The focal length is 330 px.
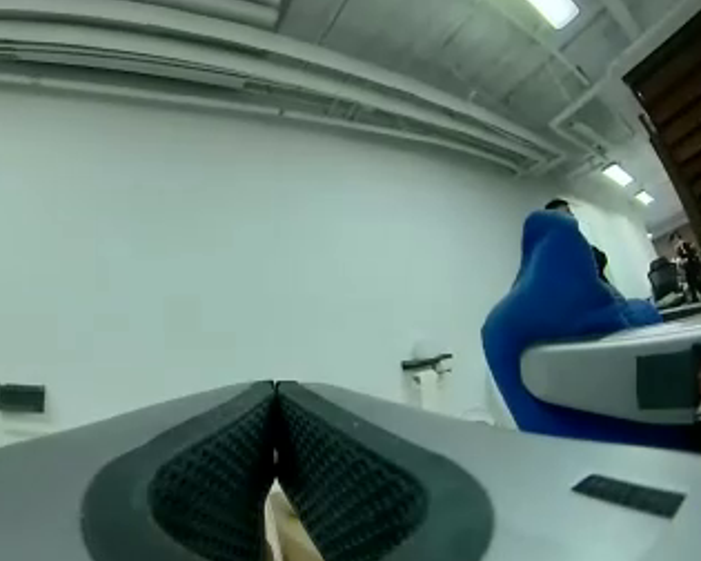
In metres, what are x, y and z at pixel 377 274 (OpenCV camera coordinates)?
(0.155, -0.030, 1.977)

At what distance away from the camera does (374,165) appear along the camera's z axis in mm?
2323

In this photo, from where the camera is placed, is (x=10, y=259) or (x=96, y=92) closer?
(x=10, y=259)

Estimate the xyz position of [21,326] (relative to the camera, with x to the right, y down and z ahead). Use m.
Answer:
(-1.202, 0.233, 0.897)

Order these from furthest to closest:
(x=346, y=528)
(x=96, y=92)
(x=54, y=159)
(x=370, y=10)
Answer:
(x=370, y=10) → (x=96, y=92) → (x=54, y=159) → (x=346, y=528)

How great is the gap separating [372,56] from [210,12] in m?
1.283

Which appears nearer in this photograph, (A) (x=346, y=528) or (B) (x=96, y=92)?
(A) (x=346, y=528)

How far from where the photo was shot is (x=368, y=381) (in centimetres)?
170.7

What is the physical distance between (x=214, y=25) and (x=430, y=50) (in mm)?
1662

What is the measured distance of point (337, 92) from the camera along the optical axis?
6.027ft

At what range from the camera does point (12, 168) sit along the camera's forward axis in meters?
0.976

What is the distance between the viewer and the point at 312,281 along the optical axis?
1.716 metres

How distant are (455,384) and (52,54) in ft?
9.592

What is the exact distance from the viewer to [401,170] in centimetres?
247.7

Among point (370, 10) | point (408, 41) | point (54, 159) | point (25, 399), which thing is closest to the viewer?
point (25, 399)

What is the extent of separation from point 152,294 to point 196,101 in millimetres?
1123

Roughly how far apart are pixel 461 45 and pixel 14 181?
9.821 feet

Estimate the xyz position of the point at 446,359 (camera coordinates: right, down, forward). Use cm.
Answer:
(54.0, 44.6, 193.7)

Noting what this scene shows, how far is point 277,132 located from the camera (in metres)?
1.925

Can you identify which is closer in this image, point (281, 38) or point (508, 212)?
point (281, 38)

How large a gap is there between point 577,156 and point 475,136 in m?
1.966

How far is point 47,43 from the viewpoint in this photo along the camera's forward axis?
96.6 cm

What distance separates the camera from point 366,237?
79.85 inches
